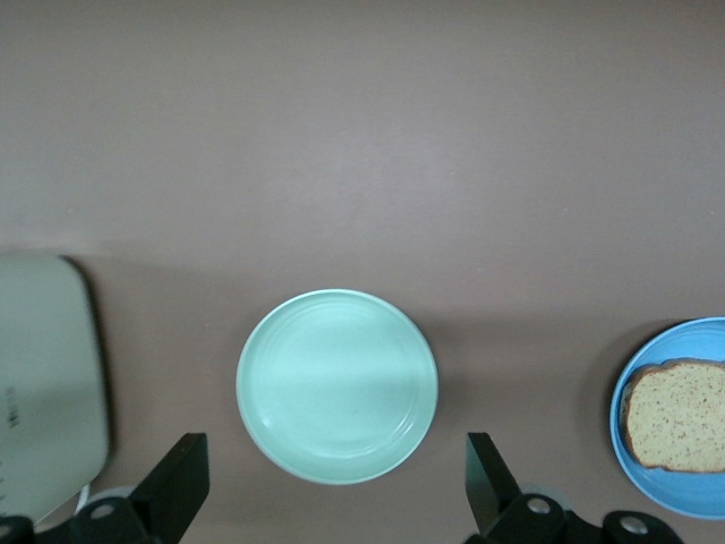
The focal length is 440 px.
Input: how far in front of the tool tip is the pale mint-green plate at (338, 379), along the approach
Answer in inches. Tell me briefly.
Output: 11.1 inches ahead.
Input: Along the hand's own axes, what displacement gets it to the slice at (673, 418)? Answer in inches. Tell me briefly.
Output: Go 12.1 inches right, 3.8 inches down and 9.9 inches forward.
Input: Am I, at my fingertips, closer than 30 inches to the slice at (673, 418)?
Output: Yes.
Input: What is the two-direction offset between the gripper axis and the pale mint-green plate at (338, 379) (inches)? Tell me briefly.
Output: You'd move 0.7 inches left and 2.7 inches down.
